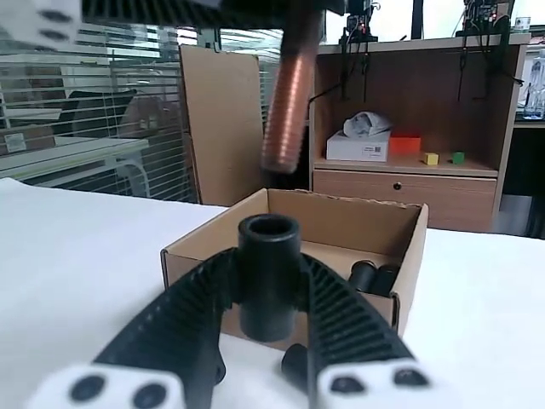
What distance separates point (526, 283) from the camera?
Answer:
35.2cm.
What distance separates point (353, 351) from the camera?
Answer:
8.6cm.
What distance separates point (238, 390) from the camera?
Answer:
23.3cm.
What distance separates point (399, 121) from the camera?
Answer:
173.9cm.
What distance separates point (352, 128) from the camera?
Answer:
174.6cm.
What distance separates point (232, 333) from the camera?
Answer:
28.0cm.
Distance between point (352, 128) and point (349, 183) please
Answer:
27.9cm.
